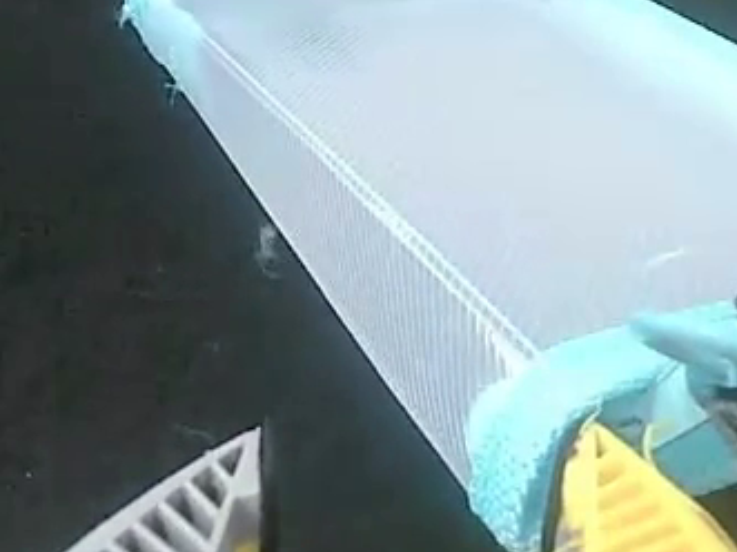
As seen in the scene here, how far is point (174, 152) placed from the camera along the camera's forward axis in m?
0.316

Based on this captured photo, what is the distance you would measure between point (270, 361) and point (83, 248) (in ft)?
0.232

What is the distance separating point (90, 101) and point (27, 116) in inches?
0.78

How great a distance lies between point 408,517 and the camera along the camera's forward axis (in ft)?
0.753

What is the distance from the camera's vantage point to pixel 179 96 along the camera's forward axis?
333 mm

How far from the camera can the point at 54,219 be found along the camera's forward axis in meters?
0.298

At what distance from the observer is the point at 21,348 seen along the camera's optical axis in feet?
0.873

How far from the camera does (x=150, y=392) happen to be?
254 millimetres

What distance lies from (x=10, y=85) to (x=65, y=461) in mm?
150

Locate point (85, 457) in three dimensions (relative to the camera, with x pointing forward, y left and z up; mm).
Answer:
(242, 68, -43)

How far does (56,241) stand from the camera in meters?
0.292

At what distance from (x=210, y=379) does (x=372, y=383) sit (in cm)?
4.1

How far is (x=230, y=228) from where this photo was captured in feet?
0.965

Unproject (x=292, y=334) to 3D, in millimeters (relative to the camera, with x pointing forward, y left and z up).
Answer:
(264, 20, -15)

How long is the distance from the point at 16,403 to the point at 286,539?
0.079 m

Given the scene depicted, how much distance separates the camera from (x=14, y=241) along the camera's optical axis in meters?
0.292

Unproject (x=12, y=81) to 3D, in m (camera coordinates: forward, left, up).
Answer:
(0.339, 0.117, 0.064)
